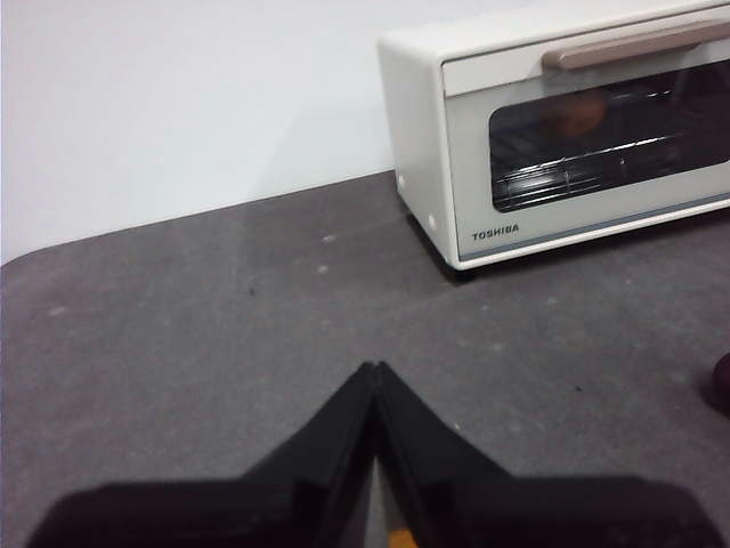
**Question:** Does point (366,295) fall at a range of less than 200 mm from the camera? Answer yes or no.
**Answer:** No

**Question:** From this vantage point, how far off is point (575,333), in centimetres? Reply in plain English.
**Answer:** The z-distance from the camera to point (575,333) is 39.1 cm.

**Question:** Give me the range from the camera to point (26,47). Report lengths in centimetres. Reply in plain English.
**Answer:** From the lens, point (26,47) is about 62.1 cm away.

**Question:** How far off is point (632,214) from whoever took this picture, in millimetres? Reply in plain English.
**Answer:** In camera coordinates, point (632,214) has a depth of 457 mm.

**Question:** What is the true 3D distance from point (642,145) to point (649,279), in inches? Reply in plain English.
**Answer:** The estimated distance from point (649,279) to point (642,145) is 4.3 in.

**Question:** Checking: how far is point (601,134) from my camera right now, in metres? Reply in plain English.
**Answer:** Point (601,134) is at a depth of 0.414 m.

